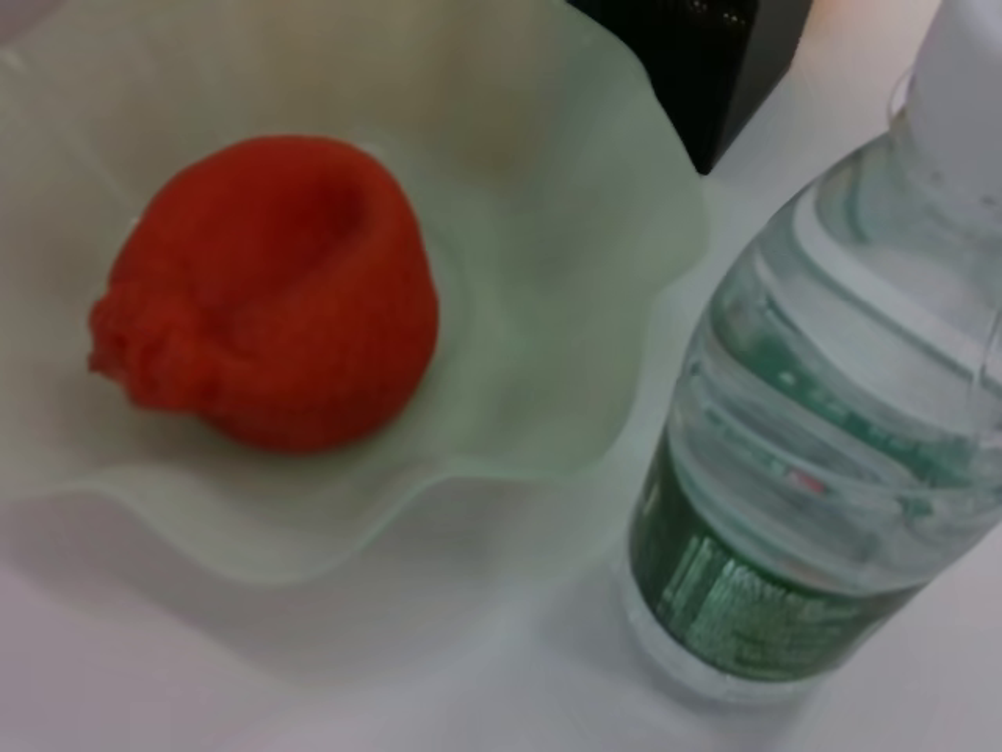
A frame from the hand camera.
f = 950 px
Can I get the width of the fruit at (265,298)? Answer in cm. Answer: Maybe 8.3 cm.
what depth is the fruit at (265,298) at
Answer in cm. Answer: 24.1 cm or so.
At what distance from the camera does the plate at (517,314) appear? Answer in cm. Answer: I'd say 30.5 cm.
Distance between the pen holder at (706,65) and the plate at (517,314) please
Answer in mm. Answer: They're about 99 mm apart.
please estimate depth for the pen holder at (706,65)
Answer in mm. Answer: Roughly 304 mm from the viewpoint.
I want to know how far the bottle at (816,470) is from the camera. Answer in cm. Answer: I'd say 15.2 cm.
